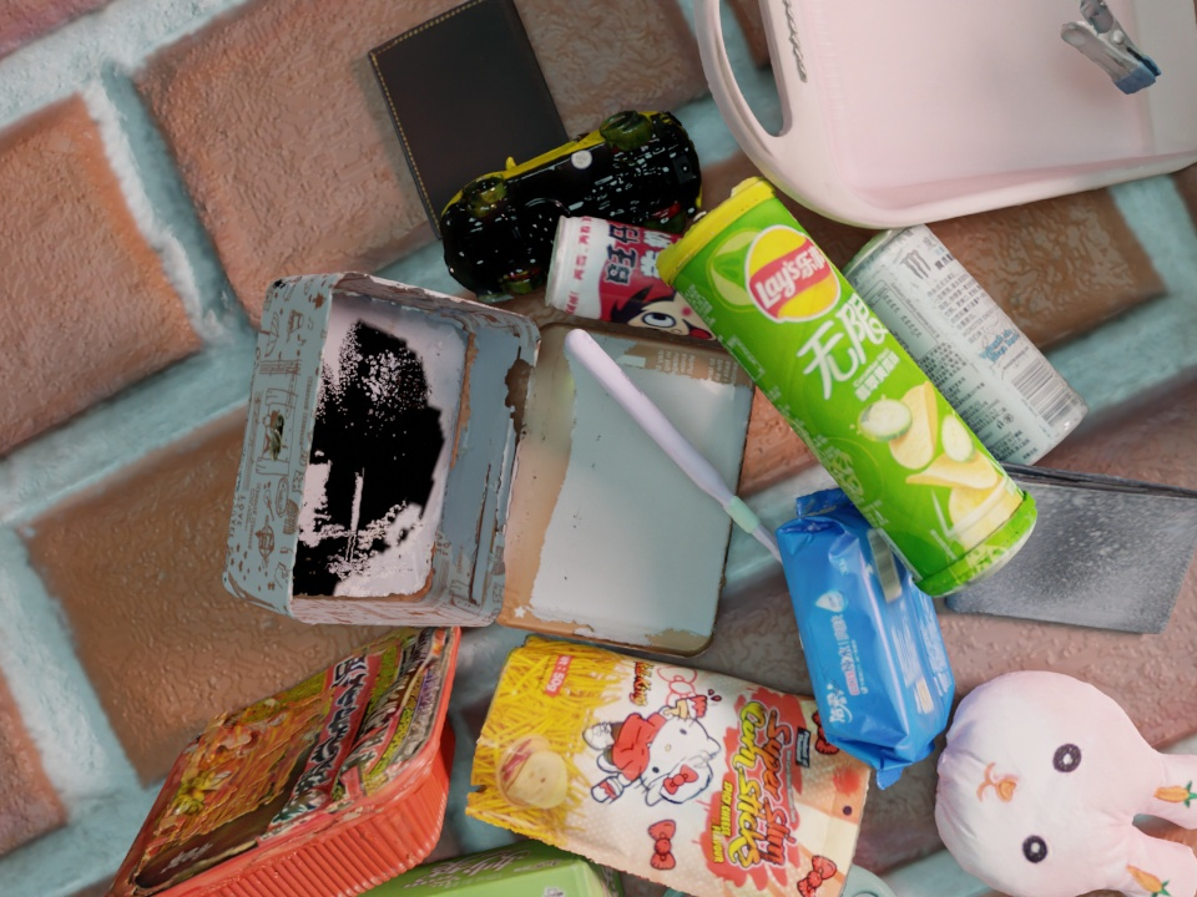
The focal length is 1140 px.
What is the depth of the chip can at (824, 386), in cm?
56.4
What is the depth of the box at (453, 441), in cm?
62.9
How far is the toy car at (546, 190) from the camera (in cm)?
64.4
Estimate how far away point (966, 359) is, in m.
0.59
